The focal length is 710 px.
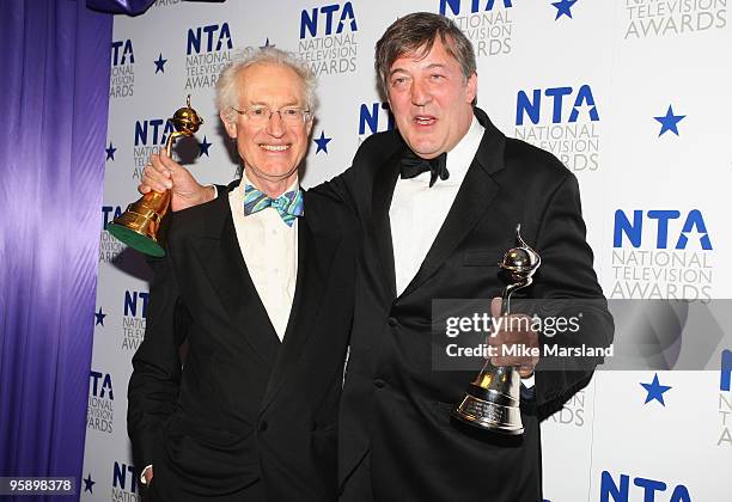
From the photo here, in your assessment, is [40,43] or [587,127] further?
[40,43]

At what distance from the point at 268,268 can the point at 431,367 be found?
0.64m

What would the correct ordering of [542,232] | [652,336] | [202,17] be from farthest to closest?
[202,17]
[652,336]
[542,232]

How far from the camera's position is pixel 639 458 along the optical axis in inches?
109

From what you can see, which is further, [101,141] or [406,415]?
[101,141]

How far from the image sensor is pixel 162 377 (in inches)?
98.6

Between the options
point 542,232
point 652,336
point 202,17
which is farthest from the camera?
point 202,17

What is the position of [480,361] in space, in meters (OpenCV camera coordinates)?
(0.38, 0.37, 2.38)

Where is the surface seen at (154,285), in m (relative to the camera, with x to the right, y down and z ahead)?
(-0.72, 0.12, 2.43)

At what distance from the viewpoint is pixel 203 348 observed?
2350 mm

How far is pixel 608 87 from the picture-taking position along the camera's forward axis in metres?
2.84

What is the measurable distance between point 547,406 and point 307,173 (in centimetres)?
167

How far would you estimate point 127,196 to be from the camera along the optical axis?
4.48 metres

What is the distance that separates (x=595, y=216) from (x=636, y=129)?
1.23ft

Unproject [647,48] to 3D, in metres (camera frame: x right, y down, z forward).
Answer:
(1.09, -0.78, 2.76)

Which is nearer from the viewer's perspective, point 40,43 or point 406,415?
point 406,415

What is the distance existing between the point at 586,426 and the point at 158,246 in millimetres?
1813

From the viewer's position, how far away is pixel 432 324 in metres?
2.35

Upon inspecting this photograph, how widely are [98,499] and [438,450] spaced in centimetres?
306

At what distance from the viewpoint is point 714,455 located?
102 inches

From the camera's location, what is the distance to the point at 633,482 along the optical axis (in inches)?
109

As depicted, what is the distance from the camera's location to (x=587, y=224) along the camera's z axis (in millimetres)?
2898

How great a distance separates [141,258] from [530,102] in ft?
8.48
